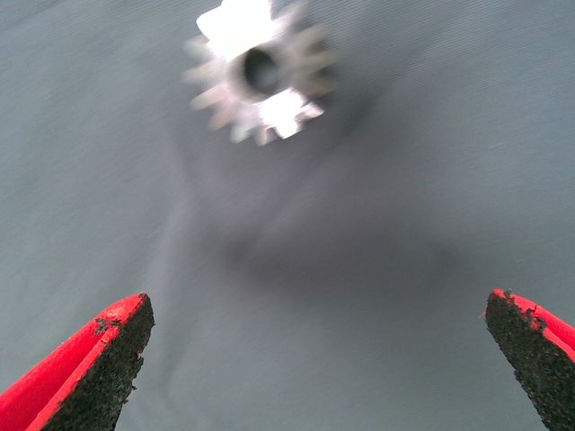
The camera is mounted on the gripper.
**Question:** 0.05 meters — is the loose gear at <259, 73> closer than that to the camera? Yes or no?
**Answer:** No.

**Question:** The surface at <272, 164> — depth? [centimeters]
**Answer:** Approximately 13.8 centimeters.

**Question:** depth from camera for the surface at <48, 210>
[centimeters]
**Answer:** About 14.3 centimeters from the camera.

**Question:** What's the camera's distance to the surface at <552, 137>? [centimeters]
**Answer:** That's 13.9 centimeters.

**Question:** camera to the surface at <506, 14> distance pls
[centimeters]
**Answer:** I'd say 11.7 centimeters.

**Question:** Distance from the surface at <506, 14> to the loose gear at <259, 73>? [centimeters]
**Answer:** My estimate is 8.8 centimeters.

